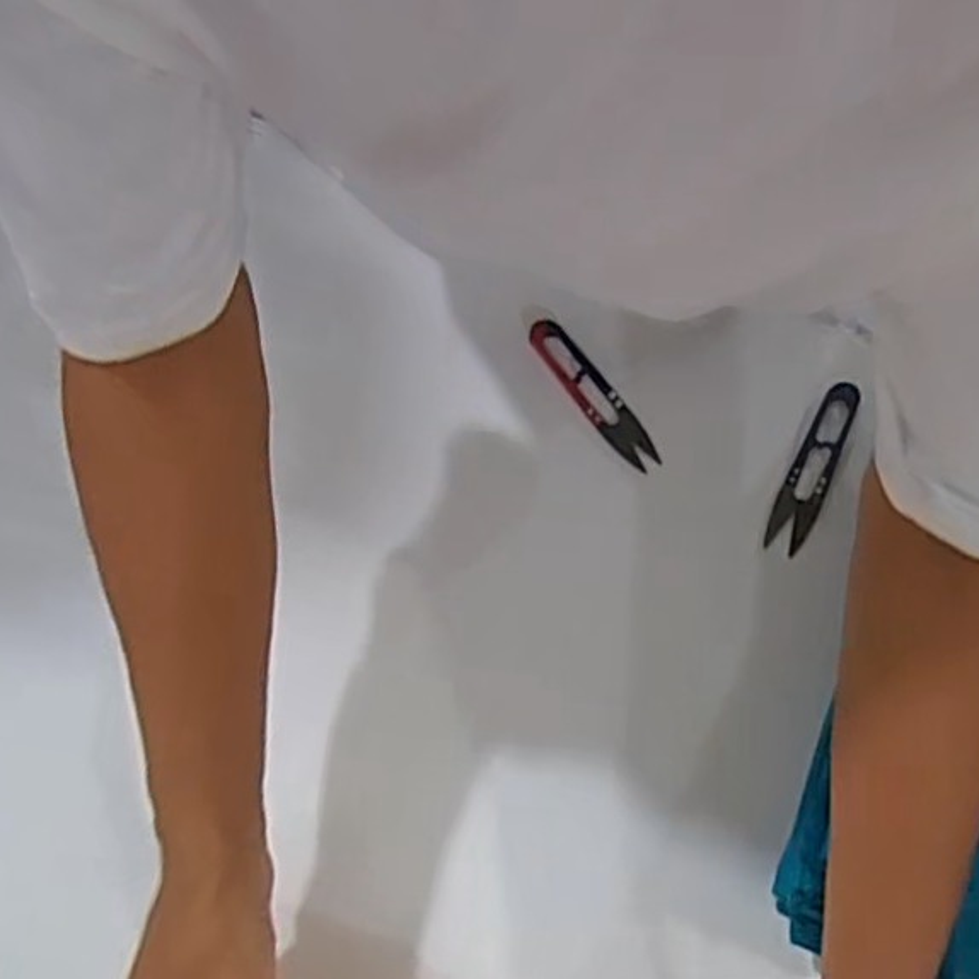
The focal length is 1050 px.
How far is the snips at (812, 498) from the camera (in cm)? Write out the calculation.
Endpoints: (857, 386), (787, 555)
Real size ≈ 11.3 cm
Size in pixels = √((857 − 787)² + (555 − 386)²) = 183 px
Depth = focal length × real size / size in pixels = 1050 × 11.3 / 183 = 64.8 cm
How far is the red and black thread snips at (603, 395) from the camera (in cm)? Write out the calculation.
Endpoints: (532, 322), (653, 464)
Real size ≈ 11.8 cm
Size in pixels = √((653 − 532)² + (464 − 322)²) = 187 px
Depth = focal length × real size / size in pixels = 1050 × 11.8 / 187 = 66.3 cm
